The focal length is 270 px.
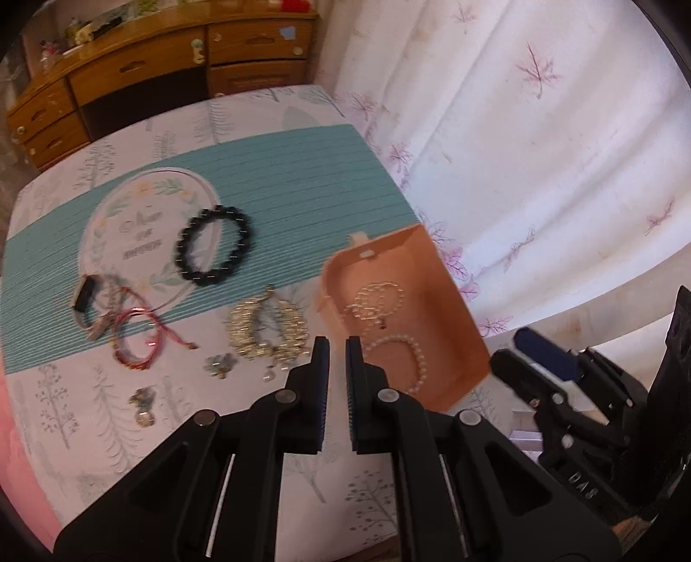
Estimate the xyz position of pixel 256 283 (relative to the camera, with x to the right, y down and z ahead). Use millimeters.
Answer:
(-82, 11, 257)

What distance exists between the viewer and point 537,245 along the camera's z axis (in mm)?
273

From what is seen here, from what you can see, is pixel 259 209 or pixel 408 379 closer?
pixel 408 379

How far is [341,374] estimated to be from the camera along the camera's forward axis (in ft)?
0.790

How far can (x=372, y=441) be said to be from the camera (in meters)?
0.065

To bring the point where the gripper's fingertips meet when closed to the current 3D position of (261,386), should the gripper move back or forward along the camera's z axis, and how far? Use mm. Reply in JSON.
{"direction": "forward", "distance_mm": 89}

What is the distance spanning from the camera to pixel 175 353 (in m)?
0.211

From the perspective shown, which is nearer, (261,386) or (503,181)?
(261,386)

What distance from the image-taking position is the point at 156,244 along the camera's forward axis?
0.805 ft

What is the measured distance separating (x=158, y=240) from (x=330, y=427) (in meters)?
0.267

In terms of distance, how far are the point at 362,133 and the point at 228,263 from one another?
514mm

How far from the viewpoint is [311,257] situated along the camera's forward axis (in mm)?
282

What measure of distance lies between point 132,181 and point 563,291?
1.904 ft

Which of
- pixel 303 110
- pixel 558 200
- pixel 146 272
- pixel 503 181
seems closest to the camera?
pixel 146 272

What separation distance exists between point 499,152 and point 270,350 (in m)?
0.377

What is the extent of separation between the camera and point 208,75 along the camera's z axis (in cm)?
61.3

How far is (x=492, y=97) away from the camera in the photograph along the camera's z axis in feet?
0.815

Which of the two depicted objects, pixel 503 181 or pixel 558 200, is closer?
pixel 558 200

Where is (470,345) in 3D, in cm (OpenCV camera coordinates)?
(14.4, 7.9, 25.5)

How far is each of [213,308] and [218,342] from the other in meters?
0.034

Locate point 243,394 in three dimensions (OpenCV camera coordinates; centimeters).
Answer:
(-8.6, 11.2, 21.3)

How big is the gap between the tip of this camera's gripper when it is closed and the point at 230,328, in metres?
0.146

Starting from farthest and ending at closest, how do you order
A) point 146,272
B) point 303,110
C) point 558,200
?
point 303,110
point 558,200
point 146,272

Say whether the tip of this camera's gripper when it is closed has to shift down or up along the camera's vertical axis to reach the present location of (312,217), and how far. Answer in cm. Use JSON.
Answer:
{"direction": "up", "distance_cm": 9.8}

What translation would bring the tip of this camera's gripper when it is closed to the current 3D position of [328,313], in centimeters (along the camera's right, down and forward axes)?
(-0.8, 0.1, 10.0)

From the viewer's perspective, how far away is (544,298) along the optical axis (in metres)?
0.271
